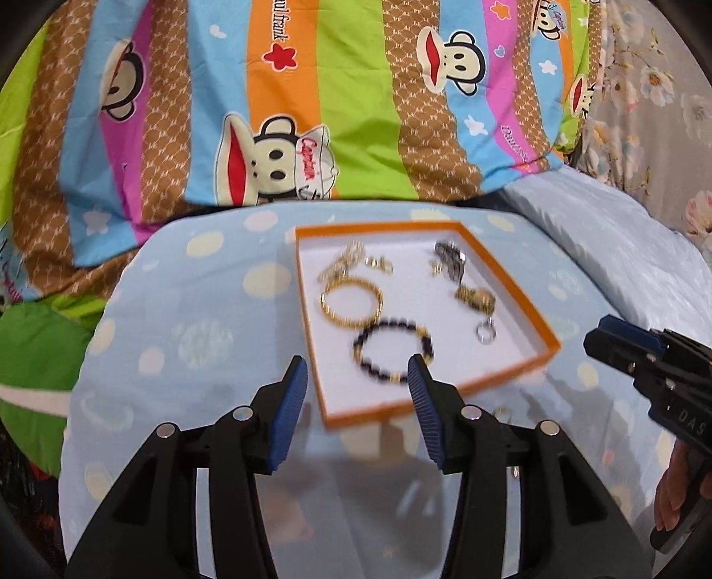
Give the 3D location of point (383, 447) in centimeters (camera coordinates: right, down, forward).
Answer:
(1.9, 10.4, 15.8)

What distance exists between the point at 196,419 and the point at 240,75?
490 mm

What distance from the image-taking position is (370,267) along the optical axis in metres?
0.289

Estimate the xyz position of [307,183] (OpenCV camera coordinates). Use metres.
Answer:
(-0.080, -0.175, 0.424)

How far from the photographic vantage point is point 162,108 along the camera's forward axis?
1.107 feet

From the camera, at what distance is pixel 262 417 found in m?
0.077

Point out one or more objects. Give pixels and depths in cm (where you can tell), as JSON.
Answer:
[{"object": "black bead bracelet", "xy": [392, 352]}, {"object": "orange-rimmed tray", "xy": [507, 285], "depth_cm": 25.4}]

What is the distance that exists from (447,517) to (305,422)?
0.117 m

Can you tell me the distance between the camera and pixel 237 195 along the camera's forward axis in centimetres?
40.5

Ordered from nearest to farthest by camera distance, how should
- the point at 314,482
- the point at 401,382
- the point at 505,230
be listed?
1. the point at 314,482
2. the point at 401,382
3. the point at 505,230

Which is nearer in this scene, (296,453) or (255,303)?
(296,453)

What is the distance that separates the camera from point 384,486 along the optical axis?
5.48 inches

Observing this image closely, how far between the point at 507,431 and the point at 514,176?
58.0 cm

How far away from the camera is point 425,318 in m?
0.243

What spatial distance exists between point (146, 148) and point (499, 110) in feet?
2.623

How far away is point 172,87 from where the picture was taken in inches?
12.53

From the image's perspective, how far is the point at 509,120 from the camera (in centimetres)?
53.6

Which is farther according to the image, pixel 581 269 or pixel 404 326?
pixel 581 269
